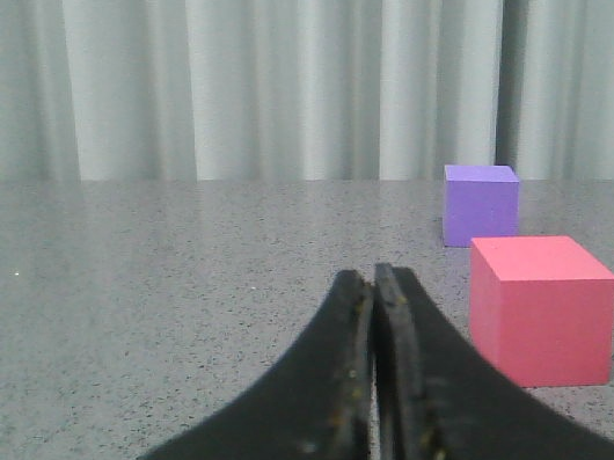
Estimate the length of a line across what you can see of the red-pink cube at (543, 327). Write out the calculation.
True size ≈ 8.2 cm
Endpoints: (543, 236), (543, 385)
Size in pixels = 385 − 236 = 149 px
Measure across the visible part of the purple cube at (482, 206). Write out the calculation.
True size ≈ 6.0 cm
Endpoints: (445, 205), (517, 207)
Size in pixels = √((517 − 445)² + (207 − 205)²) = 72 px
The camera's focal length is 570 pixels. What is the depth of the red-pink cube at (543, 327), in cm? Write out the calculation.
Distance = focal length × true size / size in pixels = 570 × 8.2 / 149 = 31.4 cm
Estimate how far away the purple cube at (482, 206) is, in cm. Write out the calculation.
Distance = focal length × true size / size in pixels = 570 × 6.0 / 72 = 47.5 cm
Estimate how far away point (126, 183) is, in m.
0.701
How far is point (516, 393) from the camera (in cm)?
6.7
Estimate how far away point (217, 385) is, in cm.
30.0
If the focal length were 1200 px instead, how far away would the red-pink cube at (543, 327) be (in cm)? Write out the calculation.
Distance = focal length × true size / size in pixels = 1200 × 8.2 / 149 = 66.0 cm
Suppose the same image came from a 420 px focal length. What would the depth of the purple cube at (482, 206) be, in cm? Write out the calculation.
Distance = focal length × true size / size in pixels = 420 × 6.0 / 72 = 35.0 cm
